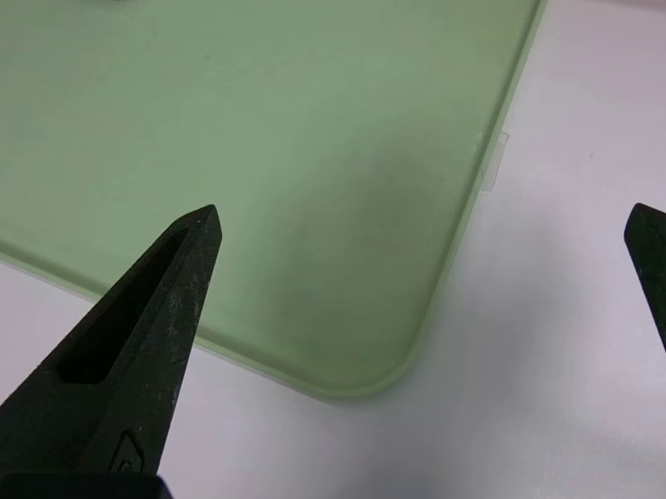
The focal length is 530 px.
Question: Please estimate how far the spot at 331,257 lies from the pale green plastic tray at 338,191.
[A] 1.3 in
[B] 0.7 in
Answer: A

Question: Tell me the distance from the viewpoint to the spot at 331,257.
[A] 9.6 in
[B] 4.8 in
Answer: A

Question: depth from camera for the pale green plastic tray at 338,191
[A] 10.0 in
[B] 5.5 in
[C] 17.9 in
[D] 32.3 in
Answer: A

Question: How far would I have to move to get from the spot at 196,105 to the spot at 636,142 in a straight line?
[A] 14.3 in
[B] 8.6 in
[C] 5.2 in
[D] 23.7 in
Answer: B

Question: nearer the camera? the spot at 196,105 or the spot at 570,55
[A] the spot at 570,55
[B] the spot at 196,105
Answer: A

Question: Find the depth of the spot at 438,430.
[A] 5.4 in
[B] 8.3 in
Answer: B

